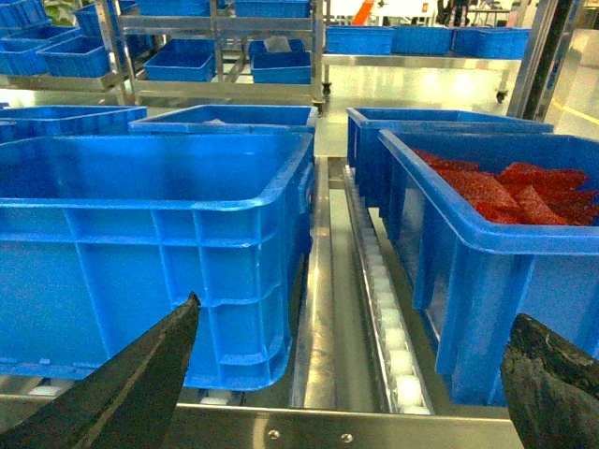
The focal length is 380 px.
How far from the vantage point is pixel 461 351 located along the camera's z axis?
299 millimetres

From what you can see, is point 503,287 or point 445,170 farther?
point 445,170

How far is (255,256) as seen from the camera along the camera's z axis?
0.858 ft

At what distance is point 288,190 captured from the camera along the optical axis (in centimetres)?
32.6

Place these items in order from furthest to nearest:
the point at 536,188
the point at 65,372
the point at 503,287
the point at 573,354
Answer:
the point at 536,188 > the point at 65,372 > the point at 503,287 > the point at 573,354

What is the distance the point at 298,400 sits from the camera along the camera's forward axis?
0.327 metres

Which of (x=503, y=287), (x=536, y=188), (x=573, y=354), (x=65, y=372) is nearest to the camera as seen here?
(x=573, y=354)

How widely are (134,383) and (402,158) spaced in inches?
16.96

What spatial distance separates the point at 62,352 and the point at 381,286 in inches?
13.84

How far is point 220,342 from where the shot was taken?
29.0 cm

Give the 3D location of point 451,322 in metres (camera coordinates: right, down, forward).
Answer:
(0.121, 0.075, 0.310)

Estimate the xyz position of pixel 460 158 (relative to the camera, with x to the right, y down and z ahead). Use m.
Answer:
(0.279, -0.132, 0.674)

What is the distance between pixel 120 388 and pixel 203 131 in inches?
26.81

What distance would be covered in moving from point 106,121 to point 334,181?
2.026 feet

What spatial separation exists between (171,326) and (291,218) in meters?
0.277

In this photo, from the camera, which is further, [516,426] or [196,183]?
[196,183]

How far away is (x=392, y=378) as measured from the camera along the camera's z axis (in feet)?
1.143

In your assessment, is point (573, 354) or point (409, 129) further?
point (409, 129)

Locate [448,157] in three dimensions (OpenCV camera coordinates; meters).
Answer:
(0.258, -0.134, 0.675)

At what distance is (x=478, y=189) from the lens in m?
0.552

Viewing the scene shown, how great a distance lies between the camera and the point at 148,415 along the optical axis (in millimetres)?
78

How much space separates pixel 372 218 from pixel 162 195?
1.335 feet

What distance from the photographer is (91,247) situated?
0.873 feet
